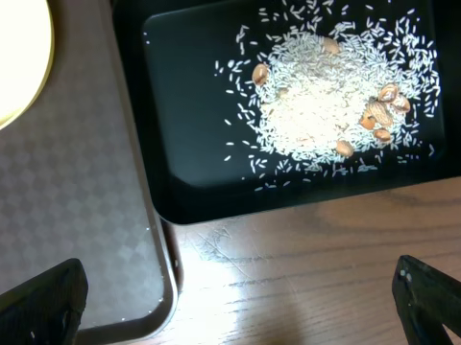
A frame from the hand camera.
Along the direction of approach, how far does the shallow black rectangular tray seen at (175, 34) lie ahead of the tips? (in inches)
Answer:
roughly 8.6 inches
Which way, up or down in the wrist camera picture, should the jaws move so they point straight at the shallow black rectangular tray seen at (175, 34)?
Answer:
up
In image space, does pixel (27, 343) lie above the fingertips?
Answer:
no
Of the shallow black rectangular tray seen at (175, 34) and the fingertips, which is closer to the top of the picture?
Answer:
the shallow black rectangular tray seen at (175, 34)
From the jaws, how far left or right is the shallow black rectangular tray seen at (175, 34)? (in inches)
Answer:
left 2.0 inches
